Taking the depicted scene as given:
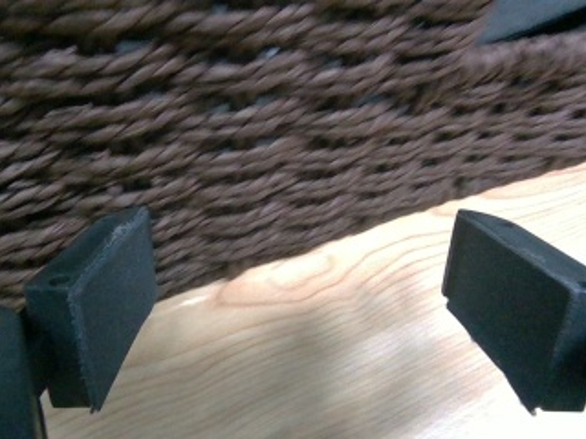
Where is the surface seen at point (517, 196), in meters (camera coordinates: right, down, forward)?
(0.099, -0.010, 0.184)

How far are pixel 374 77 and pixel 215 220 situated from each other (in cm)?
5.7

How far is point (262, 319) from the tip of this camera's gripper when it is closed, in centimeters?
3.2

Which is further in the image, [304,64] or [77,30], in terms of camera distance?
[304,64]

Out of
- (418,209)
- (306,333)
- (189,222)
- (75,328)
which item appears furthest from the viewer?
(418,209)

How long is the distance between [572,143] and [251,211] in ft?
0.496

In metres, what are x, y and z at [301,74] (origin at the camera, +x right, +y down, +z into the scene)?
(0.002, -0.034, 0.093)

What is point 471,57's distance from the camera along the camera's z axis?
0.113m

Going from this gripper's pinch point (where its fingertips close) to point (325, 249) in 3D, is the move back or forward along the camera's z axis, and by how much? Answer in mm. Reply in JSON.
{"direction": "forward", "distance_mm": 38}

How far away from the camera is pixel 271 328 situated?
0.129m

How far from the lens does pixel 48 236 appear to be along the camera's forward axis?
8.7 centimetres

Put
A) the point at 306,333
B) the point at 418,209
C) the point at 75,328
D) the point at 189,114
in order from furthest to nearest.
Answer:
the point at 418,209 → the point at 306,333 → the point at 189,114 → the point at 75,328

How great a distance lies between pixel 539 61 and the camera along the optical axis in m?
0.125

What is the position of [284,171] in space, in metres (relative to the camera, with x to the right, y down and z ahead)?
(-0.003, -0.014, 0.112)

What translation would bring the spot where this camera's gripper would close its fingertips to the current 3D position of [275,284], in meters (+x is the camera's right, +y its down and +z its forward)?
(-0.007, 0.015, 0.025)

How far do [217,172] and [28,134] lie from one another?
0.043m

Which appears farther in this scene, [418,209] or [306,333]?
[418,209]

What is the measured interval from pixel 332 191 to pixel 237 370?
0.206 ft

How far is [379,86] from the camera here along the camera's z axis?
0.106m

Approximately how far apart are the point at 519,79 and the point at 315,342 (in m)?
0.106

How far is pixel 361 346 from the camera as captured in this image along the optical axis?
5.08 inches

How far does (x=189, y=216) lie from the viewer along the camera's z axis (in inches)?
4.22

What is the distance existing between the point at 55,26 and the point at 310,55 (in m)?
0.052

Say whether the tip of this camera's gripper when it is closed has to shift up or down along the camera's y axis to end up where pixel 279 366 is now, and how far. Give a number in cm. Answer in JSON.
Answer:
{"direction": "down", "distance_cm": 3.7}

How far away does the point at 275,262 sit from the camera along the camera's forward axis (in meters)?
0.145

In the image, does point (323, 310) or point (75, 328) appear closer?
point (75, 328)

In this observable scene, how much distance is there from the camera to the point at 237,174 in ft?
0.344
